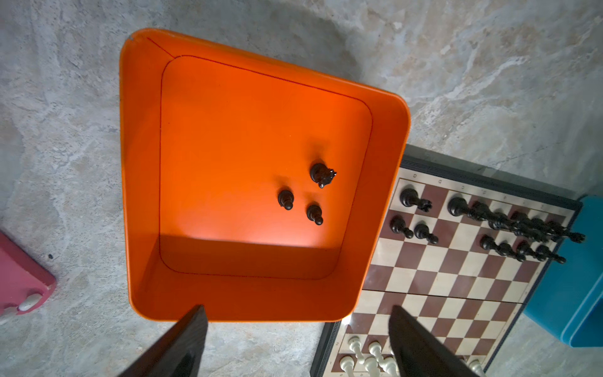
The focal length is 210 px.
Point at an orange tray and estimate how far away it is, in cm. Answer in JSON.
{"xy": [233, 118], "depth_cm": 18.0}
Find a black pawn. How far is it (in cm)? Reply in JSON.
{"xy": [421, 229], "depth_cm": 22.4}
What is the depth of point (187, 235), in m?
0.202
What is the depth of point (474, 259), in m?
0.261
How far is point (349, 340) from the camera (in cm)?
26.5
